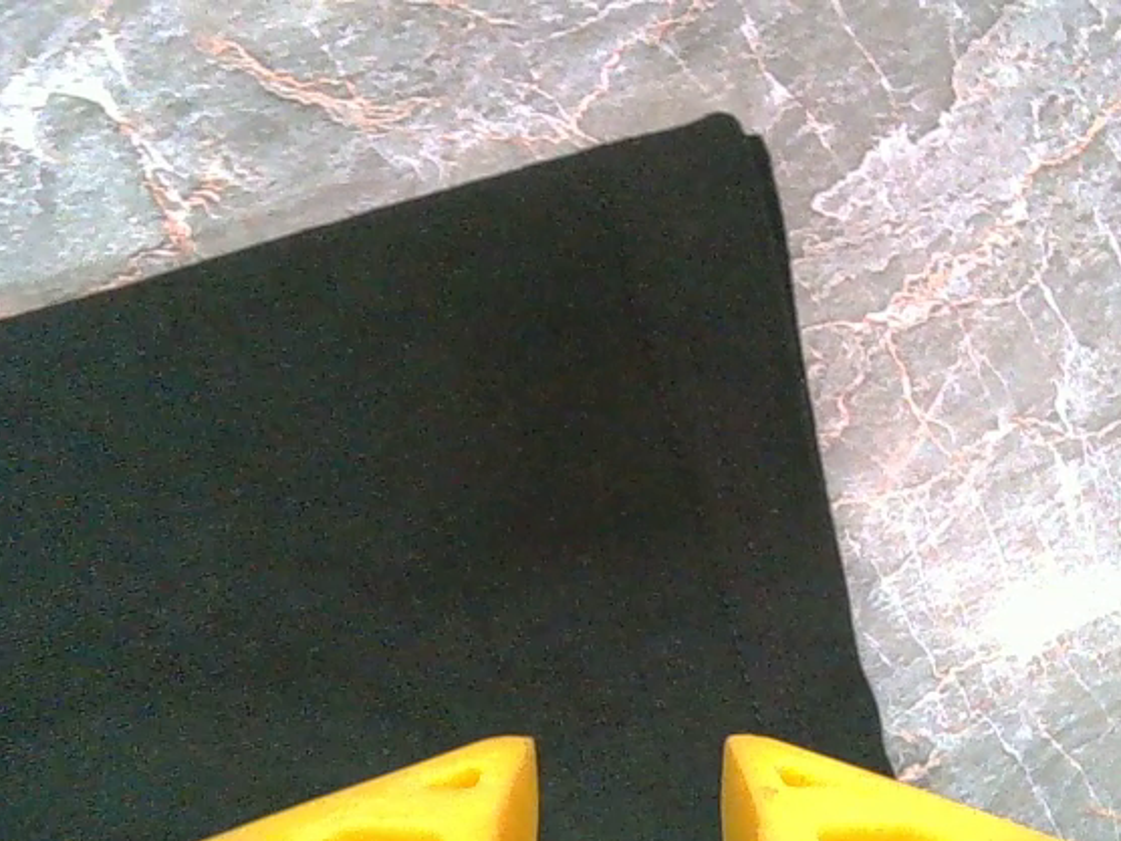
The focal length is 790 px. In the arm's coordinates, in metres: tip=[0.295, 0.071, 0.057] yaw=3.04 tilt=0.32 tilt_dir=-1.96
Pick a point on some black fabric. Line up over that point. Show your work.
Black fabric: pixel (363, 495)
Where the gripper would land: (607, 642)
Error right in the picture: about -0.040 m
Error up in the picture: about 0.027 m
Picture right, in the arm's axes = (cos(yaw), sin(yaw)) = (cos(3.04), sin(3.04)) = (-0.995, 0.101)
Picture up, in the arm's axes = (-sin(yaw), cos(yaw)) = (-0.101, -0.995)
Move = error right * picture right + error up * picture up = -0.040 * (-0.995, 0.101) + 0.027 * (-0.101, -0.995) = (0.037, -0.031) m
Target = tip + move = (0.295, 0.071) + (0.037, -0.031) = (0.332, 0.040) m
Length of the move = sqrt(0.037^2 + (-0.031)^2) = 0.048 m
Lined up already (within 0.02 m)? 0.048 >= 0.02, so no
